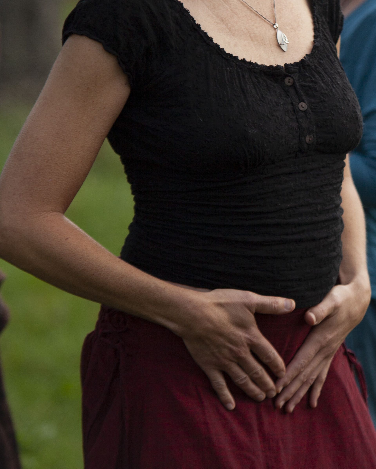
**Question:** How far does the camera sit from the silver pendant near column 281, row 38?
(A) 195.7 centimeters (B) 124.8 centimeters (C) 79.5 centimeters (D) 50.7 centimeters
**Answer:** B

**Question:** So how far away from us is the button placket near column 300, row 110 in this picture?
(A) 567.8 centimeters (B) 119.0 centimeters (C) 200.3 centimeters (D) 337.3 centimeters
**Answer:** B

**Question:** Point column 54, row 264 — depth?
(A) 114.4 centimeters (B) 65.6 centimeters (C) 199.7 centimeters
**Answer:** A

**Question:** Camera distance of point column 185, row 328?
(A) 117.1 centimeters (B) 55.1 centimeters
**Answer:** A

**Question:** What's the straight distance from the button placket near column 300, row 110 over to the silver pendant near column 281, row 38?
(A) 12.1 centimeters (B) 18.4 centimeters
**Answer:** A

